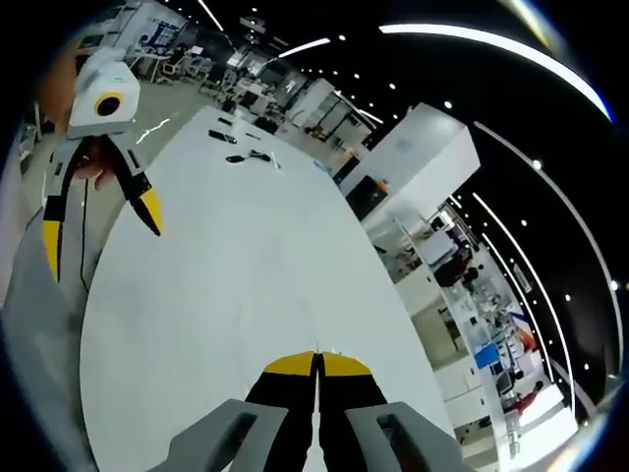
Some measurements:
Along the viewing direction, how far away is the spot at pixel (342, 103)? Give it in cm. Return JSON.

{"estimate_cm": 493.6}

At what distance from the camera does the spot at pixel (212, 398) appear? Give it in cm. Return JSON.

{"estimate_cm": 25.1}

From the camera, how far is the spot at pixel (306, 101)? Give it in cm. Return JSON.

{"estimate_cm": 481.9}

